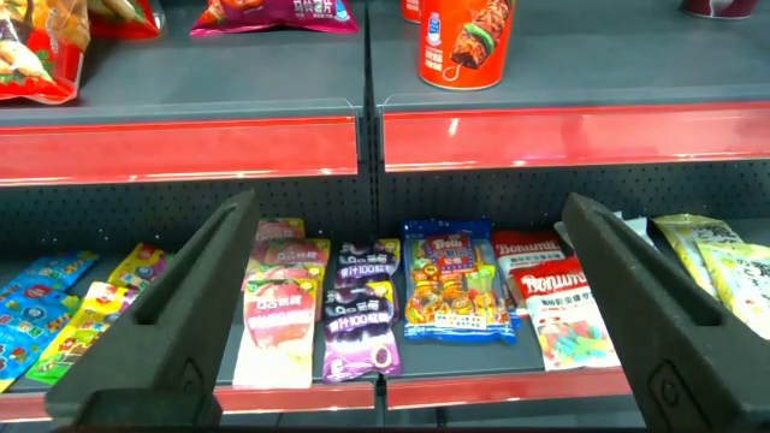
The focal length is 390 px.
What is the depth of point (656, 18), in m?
0.426
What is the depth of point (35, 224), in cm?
75.8
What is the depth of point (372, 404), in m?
0.565
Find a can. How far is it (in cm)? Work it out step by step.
Pixel: (466, 25)
Edge pixels: (420, 45), (507, 45)
Size in the image = 507 - 420 = 87 px
Physical size ≈ 6.3 cm
Distance from the camera = focal length × physical size / size in the image = 390 × 6.3 / 87 = 28.2 cm
